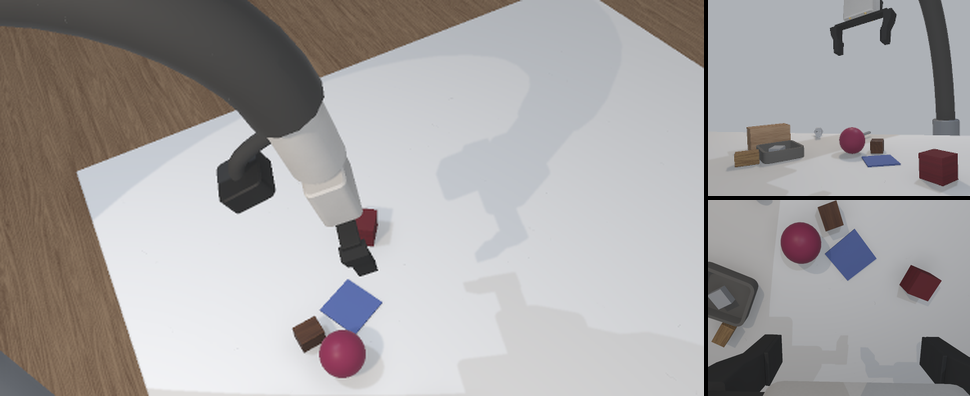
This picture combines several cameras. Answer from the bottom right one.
Prompt: Robot, how far are your fingertips from the ball at (800, 242), in millimetres?
Response: 170

Prompt: Robot, how far are your fingertips from the block at (831, 215), in millimetres?
Response: 203

